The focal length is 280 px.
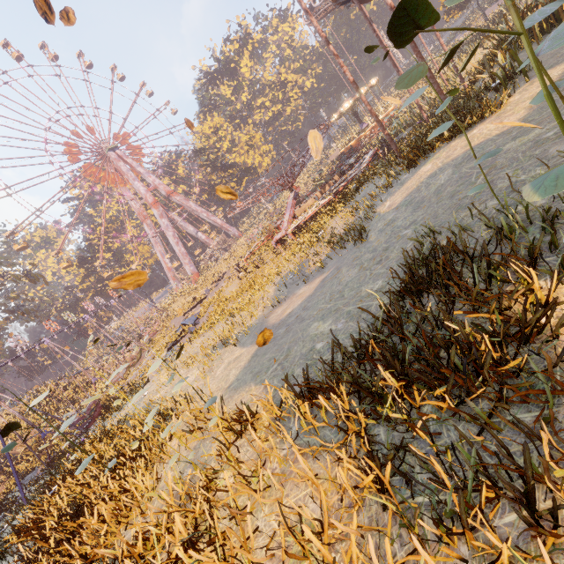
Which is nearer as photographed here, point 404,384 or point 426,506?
point 426,506

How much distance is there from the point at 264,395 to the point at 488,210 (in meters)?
4.24

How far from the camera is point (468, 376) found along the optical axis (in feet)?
7.11

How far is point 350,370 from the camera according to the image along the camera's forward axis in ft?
10.3

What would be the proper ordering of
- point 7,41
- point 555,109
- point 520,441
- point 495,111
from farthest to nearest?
point 7,41
point 495,111
point 520,441
point 555,109

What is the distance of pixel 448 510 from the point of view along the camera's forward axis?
141cm

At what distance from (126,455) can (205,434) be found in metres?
2.40

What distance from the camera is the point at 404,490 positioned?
199cm

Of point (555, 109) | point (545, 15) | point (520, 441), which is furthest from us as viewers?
point (545, 15)

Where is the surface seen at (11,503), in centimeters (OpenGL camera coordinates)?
(-1428, -1168, -1486)

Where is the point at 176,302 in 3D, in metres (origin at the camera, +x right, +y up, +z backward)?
(-16.02, -3.15, -42.91)

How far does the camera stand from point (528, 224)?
321cm

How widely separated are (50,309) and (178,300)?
6160cm

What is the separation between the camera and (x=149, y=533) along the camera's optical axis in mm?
3545

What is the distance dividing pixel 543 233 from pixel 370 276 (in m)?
2.86

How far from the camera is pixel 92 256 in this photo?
172ft

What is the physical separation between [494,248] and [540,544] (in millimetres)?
2900

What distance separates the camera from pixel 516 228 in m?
2.81

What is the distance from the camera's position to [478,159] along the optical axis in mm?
3215

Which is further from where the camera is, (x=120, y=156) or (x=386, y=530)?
(x=120, y=156)

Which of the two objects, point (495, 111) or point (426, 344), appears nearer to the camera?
point (426, 344)

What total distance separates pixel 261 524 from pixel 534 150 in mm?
6265

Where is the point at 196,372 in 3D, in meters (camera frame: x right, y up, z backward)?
(-2.44, -2.57, -8.01)
